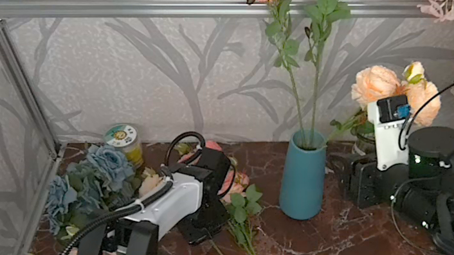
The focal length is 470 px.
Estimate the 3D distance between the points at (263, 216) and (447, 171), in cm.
63.0
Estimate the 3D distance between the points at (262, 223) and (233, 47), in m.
0.402
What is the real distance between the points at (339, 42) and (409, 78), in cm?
42.1
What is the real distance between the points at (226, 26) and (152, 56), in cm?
18.5
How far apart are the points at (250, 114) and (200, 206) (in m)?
0.480
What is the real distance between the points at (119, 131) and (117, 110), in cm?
7.5
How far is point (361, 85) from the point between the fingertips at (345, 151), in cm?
11.8
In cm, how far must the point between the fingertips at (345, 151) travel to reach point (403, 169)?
12.6
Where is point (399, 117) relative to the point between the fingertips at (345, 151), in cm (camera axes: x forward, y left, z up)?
-12.2, -4.4, 3.3
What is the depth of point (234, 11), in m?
0.971
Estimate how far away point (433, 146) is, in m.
0.508
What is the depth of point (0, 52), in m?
1.016
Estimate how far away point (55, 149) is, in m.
1.251
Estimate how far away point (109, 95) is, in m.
1.158
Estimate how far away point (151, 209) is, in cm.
65.3
